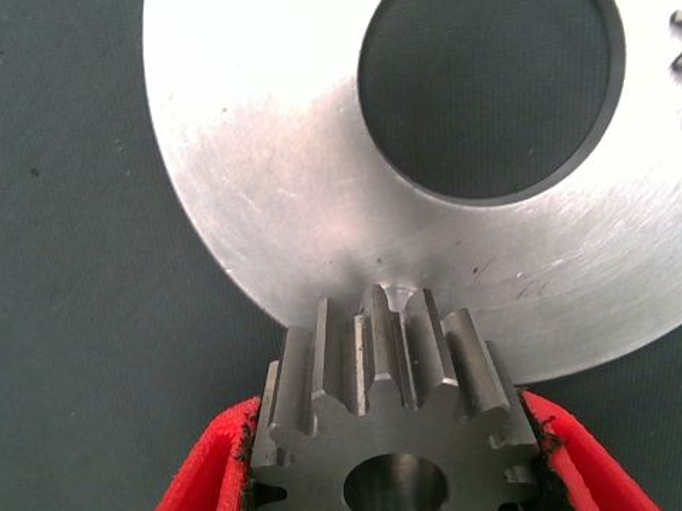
Given pixel 27,459 and pixel 378,399, return the one closer to the camera.
pixel 378,399

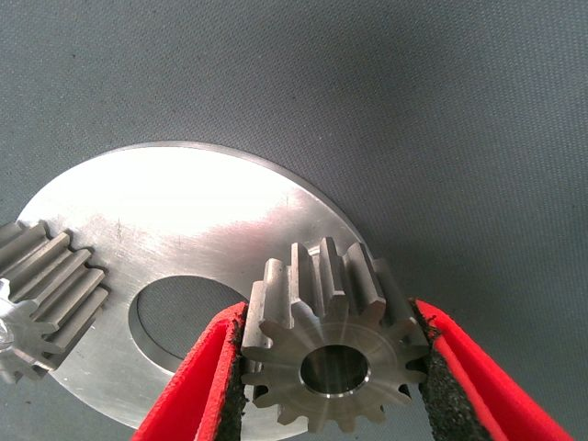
Given pixel 504,272 and pixel 165,60, return the one closer to the camera.
pixel 165,60

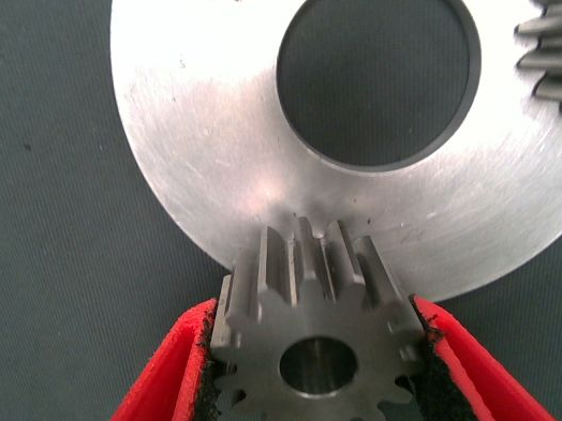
Given pixel 524,75 and pixel 133,364, return the one closer to the camera.
pixel 524,75

